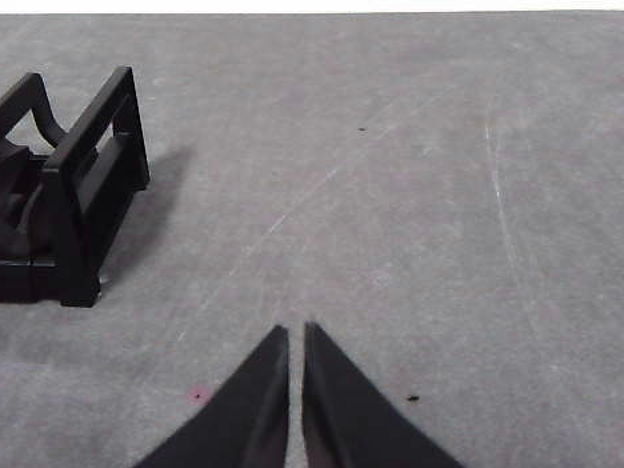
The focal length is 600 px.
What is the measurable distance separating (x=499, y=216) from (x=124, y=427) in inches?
9.34

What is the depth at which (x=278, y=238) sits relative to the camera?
0.340 m

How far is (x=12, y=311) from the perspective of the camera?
0.952ft

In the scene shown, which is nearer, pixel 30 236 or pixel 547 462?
pixel 547 462

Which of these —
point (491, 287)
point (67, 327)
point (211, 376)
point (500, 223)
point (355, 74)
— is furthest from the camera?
point (355, 74)

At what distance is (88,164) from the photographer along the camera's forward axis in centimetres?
31.5

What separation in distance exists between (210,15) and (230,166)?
13.15 inches

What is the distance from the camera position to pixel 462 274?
0.319 meters

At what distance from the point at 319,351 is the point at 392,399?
15.8 centimetres

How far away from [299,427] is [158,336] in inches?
3.19

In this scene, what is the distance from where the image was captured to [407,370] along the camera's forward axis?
10.52 inches

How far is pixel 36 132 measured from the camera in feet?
1.421

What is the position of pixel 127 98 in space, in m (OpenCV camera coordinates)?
(-0.106, -0.078, 0.339)

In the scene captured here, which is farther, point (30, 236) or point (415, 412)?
point (30, 236)

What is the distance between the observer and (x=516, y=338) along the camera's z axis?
284mm

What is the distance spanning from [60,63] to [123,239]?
0.288 metres

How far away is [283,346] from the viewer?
11.1 cm

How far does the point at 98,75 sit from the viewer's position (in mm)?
519

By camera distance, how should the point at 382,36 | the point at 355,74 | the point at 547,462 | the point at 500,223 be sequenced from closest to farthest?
the point at 547,462 → the point at 500,223 → the point at 355,74 → the point at 382,36

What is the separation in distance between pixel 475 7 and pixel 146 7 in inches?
14.48

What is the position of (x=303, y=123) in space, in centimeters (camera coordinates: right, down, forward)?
(-0.7, -8.5, 45.4)

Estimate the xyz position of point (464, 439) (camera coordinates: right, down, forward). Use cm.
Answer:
(5.9, 7.9, 24.1)

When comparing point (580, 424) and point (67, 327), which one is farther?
point (67, 327)
